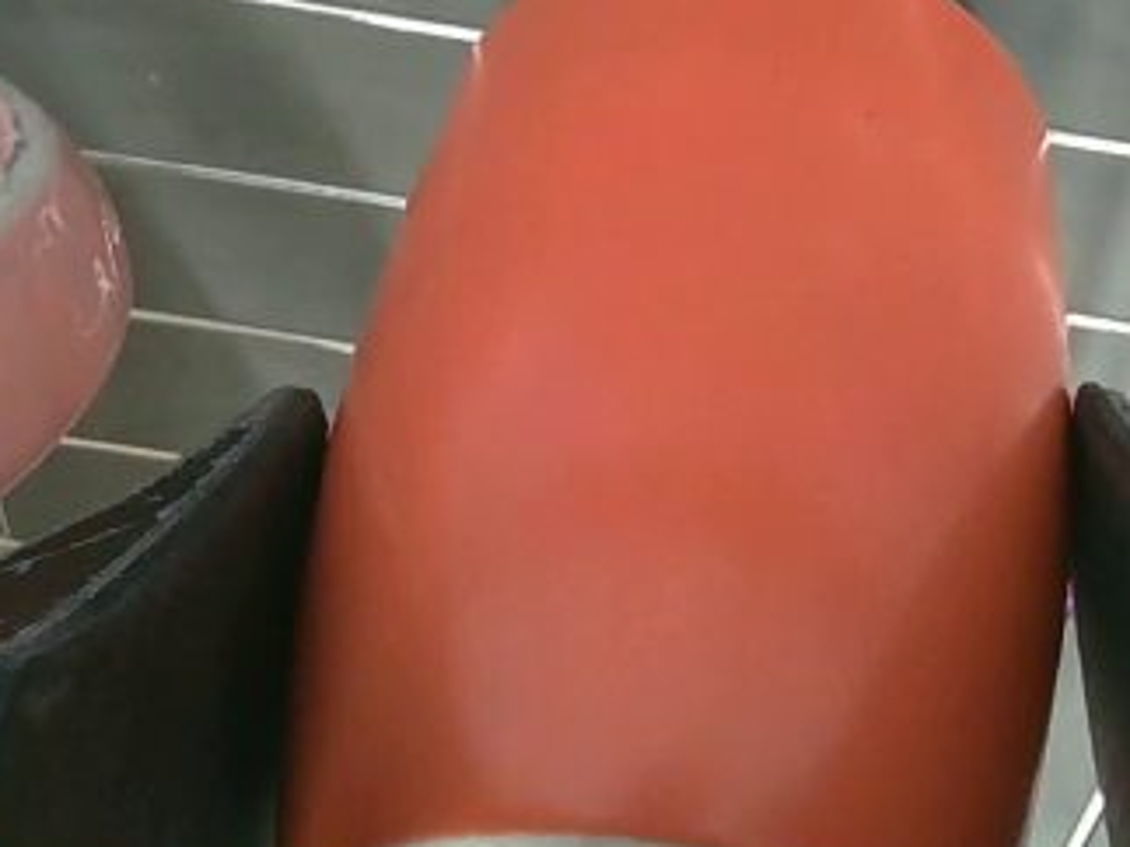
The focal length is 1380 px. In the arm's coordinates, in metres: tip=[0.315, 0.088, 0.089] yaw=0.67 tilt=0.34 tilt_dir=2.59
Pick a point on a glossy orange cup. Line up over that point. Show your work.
Glossy orange cup: at (683, 631)
Going straight down, the gripper lands at: (707, 418)
Offset right in the image ≈ 0.004 m
Offset up in the image ≈ 0.017 m (measured in the arm's xy plane; from this camera angle, the point appears below the landing spot)
Image right, in the arm's axes = (cos(yaw), sin(yaw)) = (cos(0.67), sin(0.67)) = (0.784, 0.621)
Image up, in the arm's axes = (-sin(yaw), cos(yaw)) = (-0.621, 0.784)
Move = offset right × image right + offset up × image up = 0.004 × (0.784, 0.621) + 0.017 × (-0.621, 0.784) = (-0.007, 0.016) m
Target = tip + move = (0.315, 0.088) + (-0.007, 0.016) = (0.308, 0.104) m
Length of the move = √((-0.007)² + 0.016²) = 0.017 m
Lined up before the move (within 0.02 m)? 0.017 < 0.02, so yes
